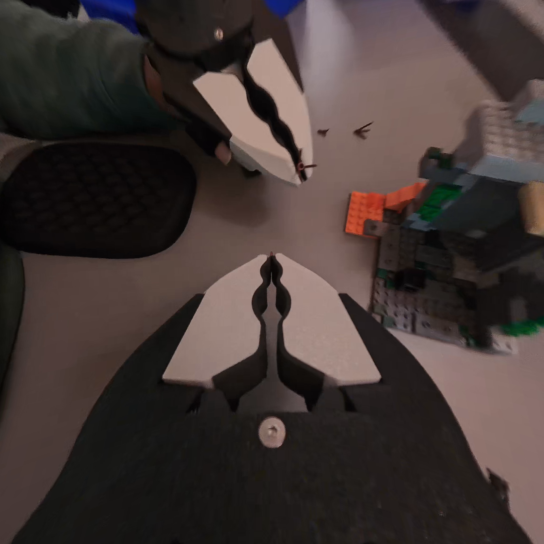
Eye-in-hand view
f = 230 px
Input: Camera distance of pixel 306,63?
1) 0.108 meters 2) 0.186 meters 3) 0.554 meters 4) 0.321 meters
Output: 4
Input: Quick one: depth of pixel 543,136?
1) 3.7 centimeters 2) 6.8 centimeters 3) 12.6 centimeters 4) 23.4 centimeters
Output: 3
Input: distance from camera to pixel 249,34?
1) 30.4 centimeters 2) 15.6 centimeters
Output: 2
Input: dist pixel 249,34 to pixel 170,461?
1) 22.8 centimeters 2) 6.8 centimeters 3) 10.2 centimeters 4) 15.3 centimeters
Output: 1
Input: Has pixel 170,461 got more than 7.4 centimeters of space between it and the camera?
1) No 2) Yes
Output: 1
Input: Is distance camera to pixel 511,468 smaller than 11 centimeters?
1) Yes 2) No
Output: 2
